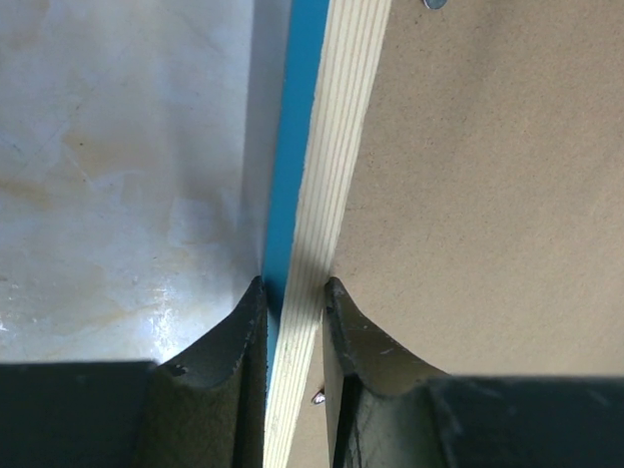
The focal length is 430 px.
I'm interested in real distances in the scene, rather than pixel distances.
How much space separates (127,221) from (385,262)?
9.0 centimetres

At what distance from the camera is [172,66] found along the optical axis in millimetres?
101

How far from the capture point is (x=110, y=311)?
13.5 centimetres

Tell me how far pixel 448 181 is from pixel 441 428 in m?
0.119

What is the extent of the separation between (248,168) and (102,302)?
0.062 metres

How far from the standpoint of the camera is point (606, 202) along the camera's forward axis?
7.73 inches

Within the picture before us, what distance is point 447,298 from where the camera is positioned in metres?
0.191

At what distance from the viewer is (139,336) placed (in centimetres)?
14.6

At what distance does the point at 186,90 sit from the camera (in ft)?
0.346

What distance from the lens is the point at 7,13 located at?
0.083m

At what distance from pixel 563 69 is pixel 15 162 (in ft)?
0.533

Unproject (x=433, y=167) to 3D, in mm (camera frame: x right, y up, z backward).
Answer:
(40, 22, -144)

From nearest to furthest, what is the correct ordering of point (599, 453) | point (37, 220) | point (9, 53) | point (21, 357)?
point (599, 453) < point (9, 53) < point (37, 220) < point (21, 357)

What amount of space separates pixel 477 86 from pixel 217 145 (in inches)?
3.16

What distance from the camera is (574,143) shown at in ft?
0.542

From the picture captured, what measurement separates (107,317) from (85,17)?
0.088m

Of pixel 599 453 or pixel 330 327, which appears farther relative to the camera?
pixel 330 327

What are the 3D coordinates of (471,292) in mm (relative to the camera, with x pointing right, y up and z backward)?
(71, -26, -195)

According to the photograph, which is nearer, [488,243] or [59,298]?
[59,298]

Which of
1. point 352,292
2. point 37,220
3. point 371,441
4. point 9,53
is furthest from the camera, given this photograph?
point 352,292

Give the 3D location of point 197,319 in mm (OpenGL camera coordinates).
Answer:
(-41, -30, -152)

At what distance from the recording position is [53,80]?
9.3cm

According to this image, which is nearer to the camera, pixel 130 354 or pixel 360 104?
pixel 360 104
